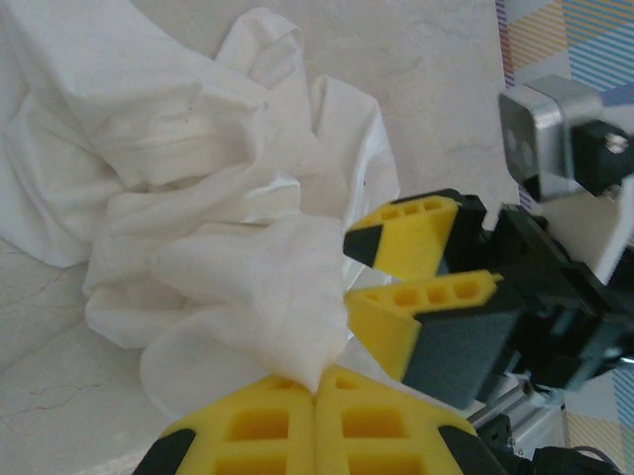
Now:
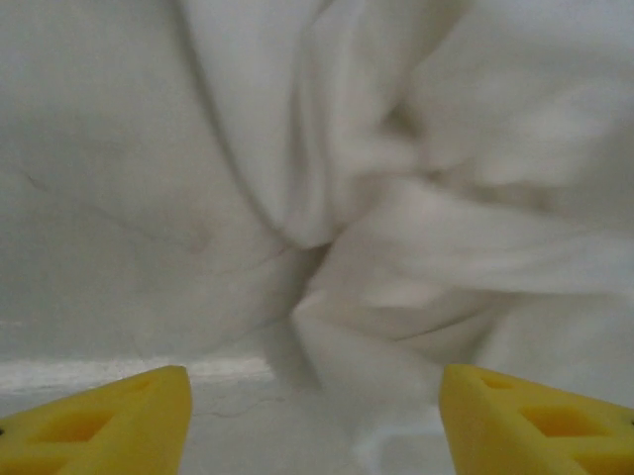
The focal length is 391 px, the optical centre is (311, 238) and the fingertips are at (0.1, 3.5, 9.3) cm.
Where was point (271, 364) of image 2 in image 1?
[80, 359]
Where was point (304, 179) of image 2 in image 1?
[44, 225]
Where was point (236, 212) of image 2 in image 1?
[5, 260]
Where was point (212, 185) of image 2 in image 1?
out of view
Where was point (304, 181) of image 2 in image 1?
[44, 227]
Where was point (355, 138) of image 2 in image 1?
[73, 186]
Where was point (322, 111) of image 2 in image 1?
[31, 179]
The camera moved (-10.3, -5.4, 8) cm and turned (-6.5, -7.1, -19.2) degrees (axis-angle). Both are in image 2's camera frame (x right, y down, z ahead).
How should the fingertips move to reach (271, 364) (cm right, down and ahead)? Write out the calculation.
Same point in image 1: (80, 359)
Lens distortion: small
With the camera's turn undone = (80, 359) rotated by (6.5, 7.1, 19.2) degrees = (127, 239)
Shift in x = 127 - 271 = -144 px
Pixels from centre = 127 - 311 = -184 px
Depth = (focal length · move right - pixels from centre · move ahead) / shift = (391 · (-10.3) - (-184) · 8) / (-144) = (-4027.3 - (-1472)) / (-144) = -2555.3 / (-144) = 17.7 cm
Right of the camera = (x - centre x) · depth / focal length = (271 - 311) · 17.7 / 391 = -1.8 cm
Down from the camera = (y - centre y) · depth / focal length = (364 - 238) · 17.7 / 391 = 5.7 cm
Offset = (right, down, depth) - fingertips = (-1.8, 5.7, 17.7) - (0.1, 3.5, 9.3) = (-1.9, 2.2, 8.4) cm
Is that point where the fingertips would close? no
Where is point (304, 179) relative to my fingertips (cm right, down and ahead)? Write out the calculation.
Same point in image 1: (44, 225)
Lens distortion: small
With the camera's turn undone = (44, 225) rotated by (6.5, 7.1, 19.2) degrees = (129, 108)
Shift in x = 129 - 304 = -175 px
Pixels from centre = 129 - 311 = -182 px
Depth = (focal length · move right - pixels from centre · move ahead) / shift = (391 · (-10.3) - (-182) · 8) / (-175) = (-4027.3 - (-1456)) / (-175) = -2571.3 / (-175) = 14.7 cm
Right of the camera = (x - centre x) · depth / focal length = (304 - 311) · 14.7 / 391 = -0.3 cm
Down from the camera = (y - centre y) · depth / focal length = (179 - 238) · 14.7 / 391 = -2.2 cm
Offset = (right, down, depth) - fingertips = (-0.3, -2.2, 14.7) - (0.1, 3.5, 9.3) = (-0.4, -5.7, 5.4) cm
Is that point where the fingertips would close? no
